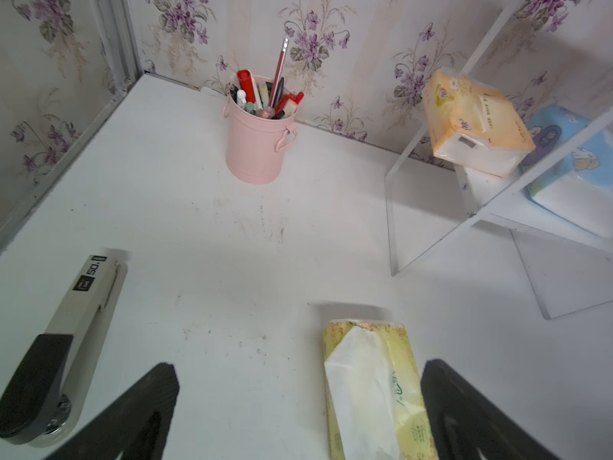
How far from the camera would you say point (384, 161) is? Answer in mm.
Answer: 545 mm
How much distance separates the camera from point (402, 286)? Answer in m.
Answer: 0.395 m
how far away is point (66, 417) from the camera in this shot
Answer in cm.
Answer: 21.7 cm
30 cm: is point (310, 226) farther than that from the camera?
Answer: yes
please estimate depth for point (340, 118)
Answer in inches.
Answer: 21.8 in
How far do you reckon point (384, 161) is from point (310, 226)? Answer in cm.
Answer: 24.8 cm
